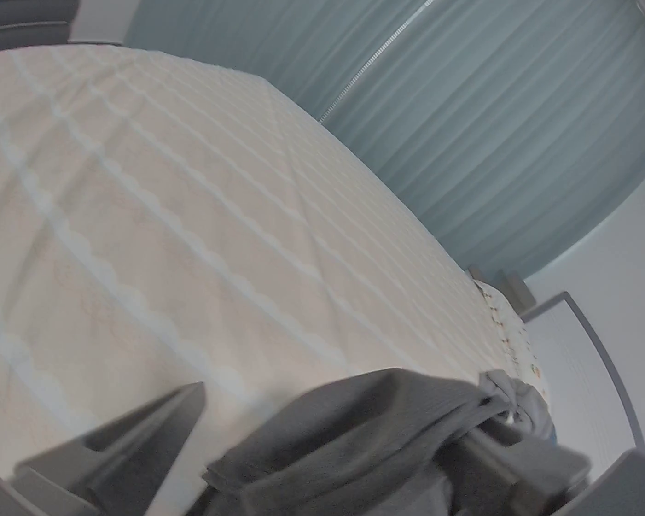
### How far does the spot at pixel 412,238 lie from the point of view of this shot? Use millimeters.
About 742 mm

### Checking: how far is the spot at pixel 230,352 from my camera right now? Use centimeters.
About 15.2 cm

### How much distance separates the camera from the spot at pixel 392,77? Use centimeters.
About 102.6 cm

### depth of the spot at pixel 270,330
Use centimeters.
About 18.7 cm

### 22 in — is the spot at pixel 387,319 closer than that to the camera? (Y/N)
Y

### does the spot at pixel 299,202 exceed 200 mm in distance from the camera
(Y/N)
Y

